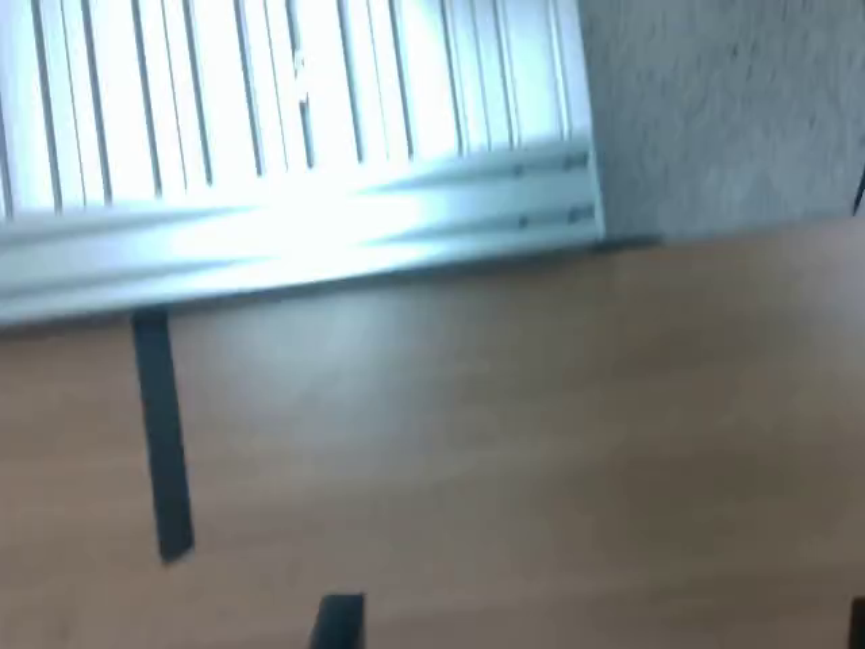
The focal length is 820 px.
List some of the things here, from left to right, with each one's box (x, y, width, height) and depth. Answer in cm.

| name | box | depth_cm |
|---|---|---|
| silver aluminum slatted panel | [0, 0, 591, 220] | 49.8 |
| black strip | [132, 311, 63, 251] | 54.5 |
| black strip | [182, 0, 32, 185] | 49.6 |
| black strip | [234, 0, 31, 177] | 49.3 |
| black strip | [287, 0, 28, 169] | 49.2 |
| black strip | [439, 0, 27, 155] | 49.3 |
| black strip | [492, 0, 27, 147] | 49.1 |

